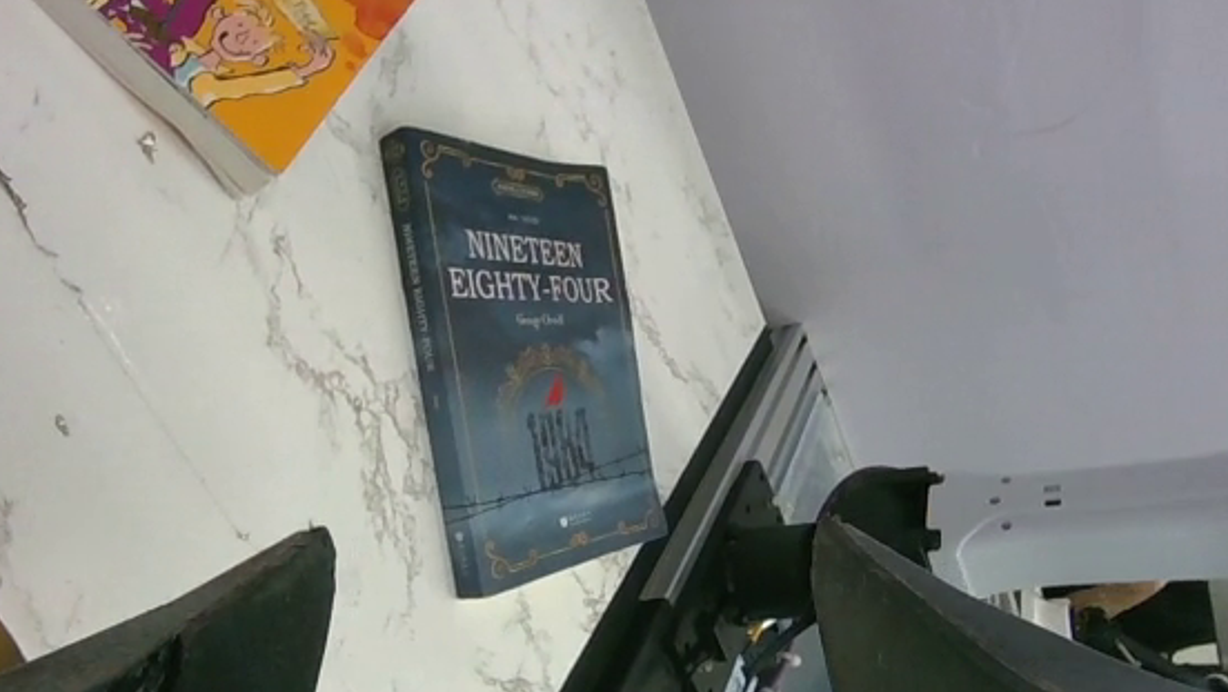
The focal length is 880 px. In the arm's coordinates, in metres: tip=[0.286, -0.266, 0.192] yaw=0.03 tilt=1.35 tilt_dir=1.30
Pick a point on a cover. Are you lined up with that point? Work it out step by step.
Cover: at (510, 259)
Where the gripper would land if it went straight down: (79, 621)
Error right in the image ~ 0.164 m
Error up in the image ~ 0.188 m
Image right, in the arm's axes = (cos(yaw), sin(yaw)) = (cos(0.03), sin(0.03)) = (1.000, 0.030)
Image up, in the arm's axes = (-sin(yaw), cos(yaw)) = (-0.030, 1.000)
Move = error right * image right + error up * image up = 0.164 * (1.000, 0.030) + 0.188 * (-0.030, 1.000) = (0.158, 0.193) m
Goal = tip + move = (0.286, -0.266) + (0.158, 0.193) = (0.444, -0.073) m
Distance to move = sqrt(0.158**2 + 0.193**2) = 0.249 m
Lined up (within 0.02 m)? 0.249 >= 0.02, so no
